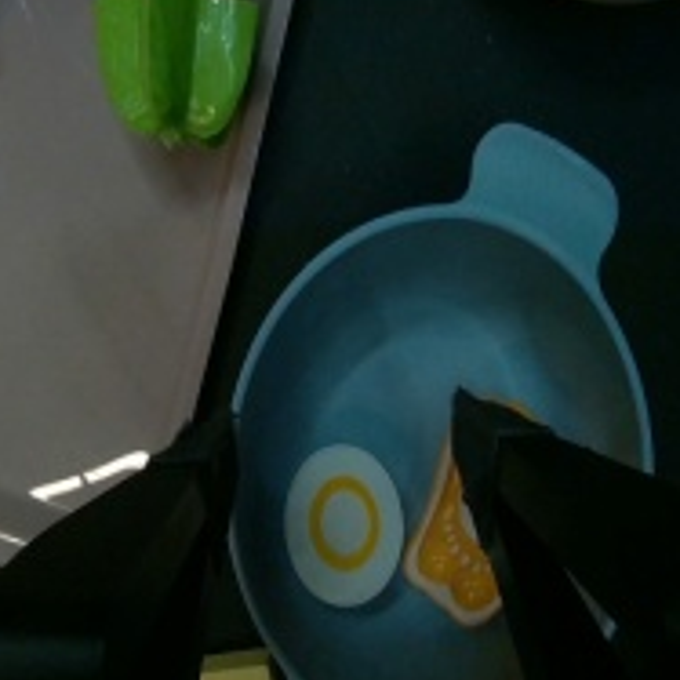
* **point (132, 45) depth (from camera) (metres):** 0.16
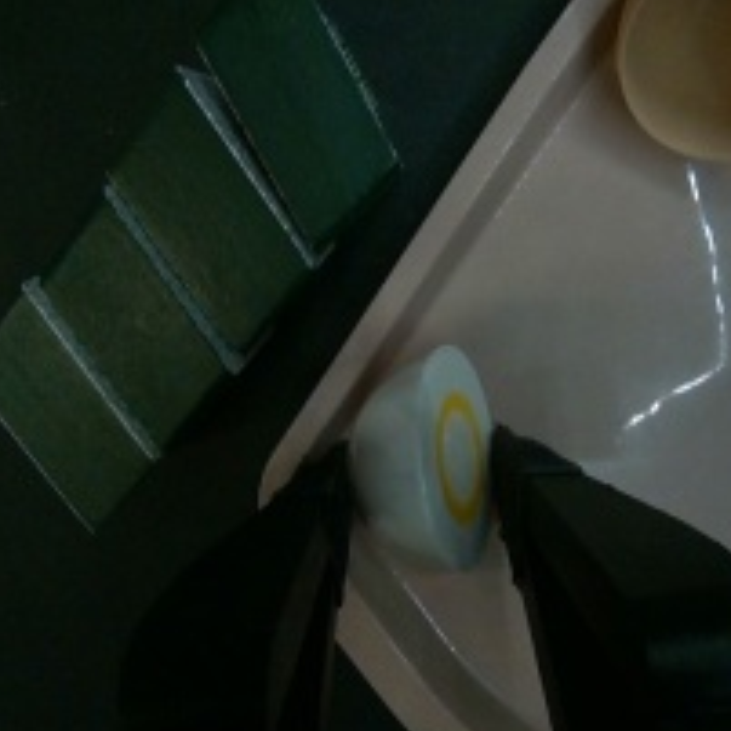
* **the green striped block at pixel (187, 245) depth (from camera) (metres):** 0.12
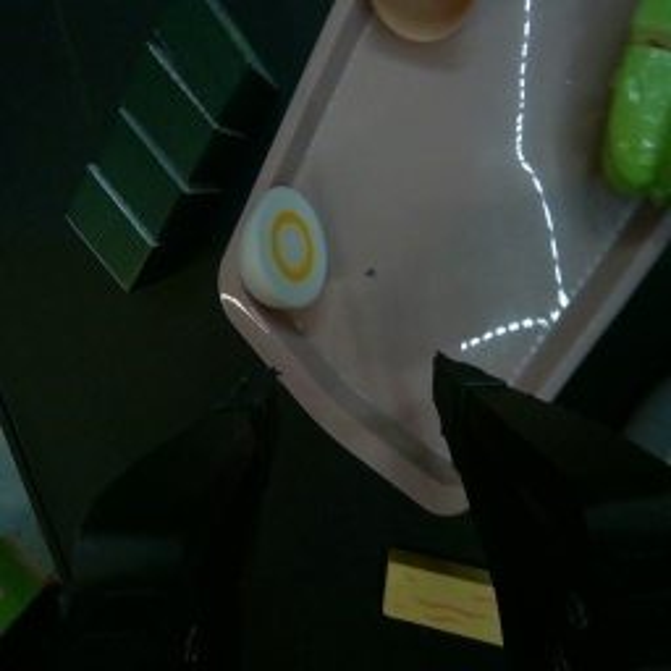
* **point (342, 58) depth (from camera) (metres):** 0.18
